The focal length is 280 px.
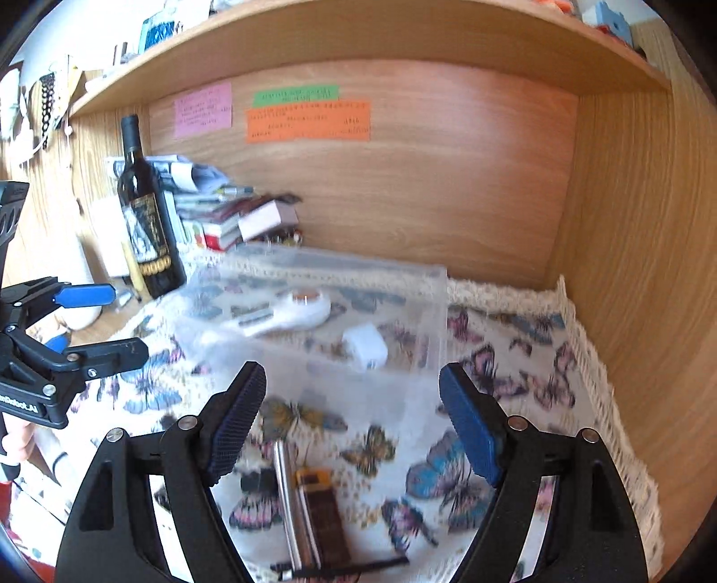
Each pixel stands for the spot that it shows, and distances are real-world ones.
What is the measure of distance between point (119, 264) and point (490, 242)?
2.137 feet

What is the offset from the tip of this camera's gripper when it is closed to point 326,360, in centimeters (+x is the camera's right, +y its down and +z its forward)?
(-2.7, 2.7, 14.5)

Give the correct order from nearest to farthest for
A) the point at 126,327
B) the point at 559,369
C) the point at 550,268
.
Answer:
the point at 559,369, the point at 126,327, the point at 550,268

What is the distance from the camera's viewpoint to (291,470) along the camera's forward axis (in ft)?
0.518

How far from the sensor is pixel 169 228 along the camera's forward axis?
0.345 meters

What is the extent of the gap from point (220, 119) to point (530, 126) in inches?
19.70

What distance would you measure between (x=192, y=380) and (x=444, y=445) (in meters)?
0.244

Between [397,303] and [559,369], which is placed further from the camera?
[397,303]

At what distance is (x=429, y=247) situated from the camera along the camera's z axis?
0.426 m

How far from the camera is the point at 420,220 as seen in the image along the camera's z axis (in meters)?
0.407

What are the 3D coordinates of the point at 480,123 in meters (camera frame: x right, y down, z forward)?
(0.180, -0.244, 0.301)

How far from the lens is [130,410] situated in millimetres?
195

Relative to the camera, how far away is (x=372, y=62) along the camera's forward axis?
0.931 ft

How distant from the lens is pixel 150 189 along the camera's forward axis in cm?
28.9

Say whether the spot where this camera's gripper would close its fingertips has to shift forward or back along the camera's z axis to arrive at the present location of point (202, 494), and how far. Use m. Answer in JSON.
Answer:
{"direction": "back", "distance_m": 0.086}

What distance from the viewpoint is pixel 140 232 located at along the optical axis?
11.75 inches

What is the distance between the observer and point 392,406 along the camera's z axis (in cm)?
23.1

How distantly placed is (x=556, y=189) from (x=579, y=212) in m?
0.060

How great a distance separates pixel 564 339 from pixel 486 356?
0.128 m

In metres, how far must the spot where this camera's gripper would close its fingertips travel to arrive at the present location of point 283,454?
0.093

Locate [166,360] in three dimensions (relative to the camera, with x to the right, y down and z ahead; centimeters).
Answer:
(-21.1, 7.1, 25.7)

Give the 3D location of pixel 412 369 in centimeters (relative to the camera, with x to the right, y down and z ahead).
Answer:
(6.1, 7.2, 26.6)

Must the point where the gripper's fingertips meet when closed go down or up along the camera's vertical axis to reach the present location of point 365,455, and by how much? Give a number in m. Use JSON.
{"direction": "down", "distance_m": 0.087}

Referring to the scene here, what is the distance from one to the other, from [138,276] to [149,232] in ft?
0.408

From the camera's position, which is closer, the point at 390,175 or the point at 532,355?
the point at 532,355

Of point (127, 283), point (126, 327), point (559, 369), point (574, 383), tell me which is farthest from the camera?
point (127, 283)

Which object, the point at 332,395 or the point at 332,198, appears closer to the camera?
the point at 332,395
